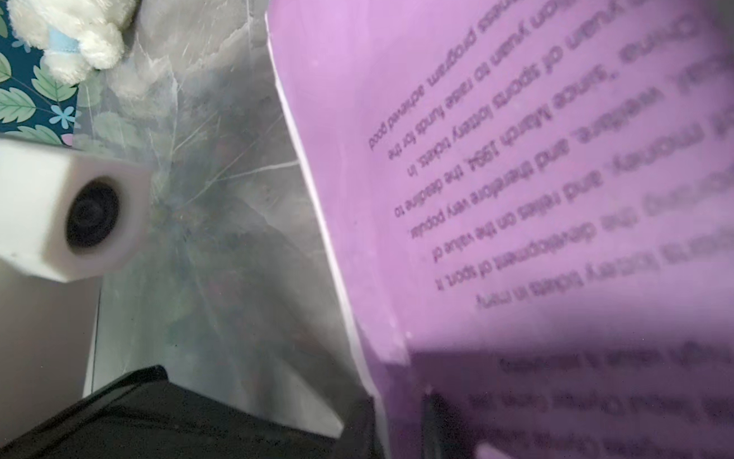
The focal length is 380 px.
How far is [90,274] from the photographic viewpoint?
110mm

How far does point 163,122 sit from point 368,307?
227mm

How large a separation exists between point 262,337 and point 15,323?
76 millimetres

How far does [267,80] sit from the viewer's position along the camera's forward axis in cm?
17.2

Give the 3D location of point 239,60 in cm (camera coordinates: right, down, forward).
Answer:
(-6.5, -8.3, 19.3)

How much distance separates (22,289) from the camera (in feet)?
0.330

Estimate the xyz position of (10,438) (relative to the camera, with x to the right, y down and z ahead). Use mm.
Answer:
(-95, 51, 110)

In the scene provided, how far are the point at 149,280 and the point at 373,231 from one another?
204mm

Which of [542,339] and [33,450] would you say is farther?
[33,450]

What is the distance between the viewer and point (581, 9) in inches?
2.42

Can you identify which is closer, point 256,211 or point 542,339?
point 542,339

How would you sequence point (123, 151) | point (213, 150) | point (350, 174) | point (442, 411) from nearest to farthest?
1. point (442, 411)
2. point (350, 174)
3. point (213, 150)
4. point (123, 151)

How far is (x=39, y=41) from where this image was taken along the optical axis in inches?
18.87

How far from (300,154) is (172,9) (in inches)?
8.33

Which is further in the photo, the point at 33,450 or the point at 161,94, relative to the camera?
the point at 161,94

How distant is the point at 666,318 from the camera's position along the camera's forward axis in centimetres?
6.1

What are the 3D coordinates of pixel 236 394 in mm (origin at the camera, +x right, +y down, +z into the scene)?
(-56, 66, 170)

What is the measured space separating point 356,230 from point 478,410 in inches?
2.33

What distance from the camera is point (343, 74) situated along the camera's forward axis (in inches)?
4.84

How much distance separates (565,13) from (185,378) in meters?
0.222

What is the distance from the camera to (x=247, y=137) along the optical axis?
0.592 feet

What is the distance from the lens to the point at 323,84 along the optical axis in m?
0.134

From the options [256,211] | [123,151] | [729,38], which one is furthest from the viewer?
[123,151]
